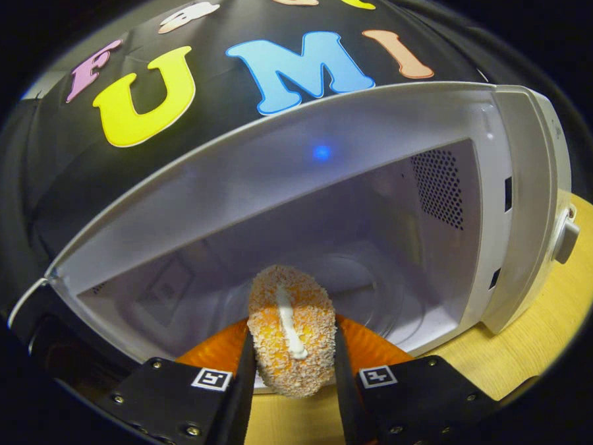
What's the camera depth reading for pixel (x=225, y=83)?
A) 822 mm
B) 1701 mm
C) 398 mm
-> C
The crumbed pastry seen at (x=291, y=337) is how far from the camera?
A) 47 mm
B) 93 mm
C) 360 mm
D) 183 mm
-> B
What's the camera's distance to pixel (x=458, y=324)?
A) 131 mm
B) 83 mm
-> A
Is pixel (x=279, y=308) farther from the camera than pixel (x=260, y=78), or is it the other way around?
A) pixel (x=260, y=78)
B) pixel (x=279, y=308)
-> A
